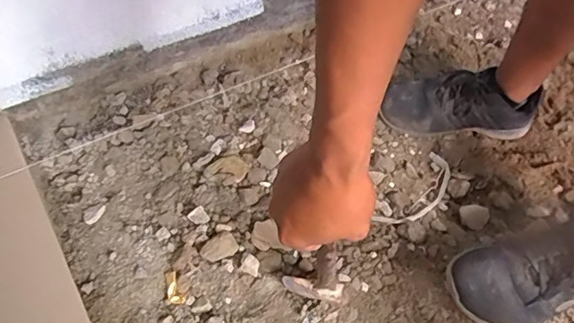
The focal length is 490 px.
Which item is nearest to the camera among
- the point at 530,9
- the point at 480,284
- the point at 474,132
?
the point at 480,284

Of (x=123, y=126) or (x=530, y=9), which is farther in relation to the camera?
(x=123, y=126)

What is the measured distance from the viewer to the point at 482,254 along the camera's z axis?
1.990 ft

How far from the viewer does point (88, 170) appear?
0.72 m

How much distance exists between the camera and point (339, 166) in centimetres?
34.9

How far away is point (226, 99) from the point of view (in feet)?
2.69

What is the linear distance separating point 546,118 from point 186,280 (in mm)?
666

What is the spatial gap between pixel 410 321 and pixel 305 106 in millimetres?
375

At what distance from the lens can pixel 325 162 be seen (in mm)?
354

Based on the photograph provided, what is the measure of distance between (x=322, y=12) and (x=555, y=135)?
2.200ft

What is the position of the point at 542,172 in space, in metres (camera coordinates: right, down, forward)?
(0.403, 0.017, 0.776)

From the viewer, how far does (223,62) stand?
0.89m

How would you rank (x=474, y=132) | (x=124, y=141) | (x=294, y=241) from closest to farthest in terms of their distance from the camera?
(x=294, y=241), (x=124, y=141), (x=474, y=132)

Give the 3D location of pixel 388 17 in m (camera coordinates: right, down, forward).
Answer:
(0.062, -0.089, 0.302)

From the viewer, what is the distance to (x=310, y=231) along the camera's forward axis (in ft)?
1.27

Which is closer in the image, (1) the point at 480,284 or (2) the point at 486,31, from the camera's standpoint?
(1) the point at 480,284

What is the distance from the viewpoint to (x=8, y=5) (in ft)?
2.04

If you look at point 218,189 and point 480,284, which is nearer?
point 480,284

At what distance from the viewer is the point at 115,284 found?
610 mm

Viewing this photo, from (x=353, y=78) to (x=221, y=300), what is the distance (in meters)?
0.40

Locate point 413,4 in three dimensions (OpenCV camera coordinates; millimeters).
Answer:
(79, -98, 306)

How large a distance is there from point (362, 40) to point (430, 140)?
21.07 inches

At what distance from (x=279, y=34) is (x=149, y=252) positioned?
0.48 meters
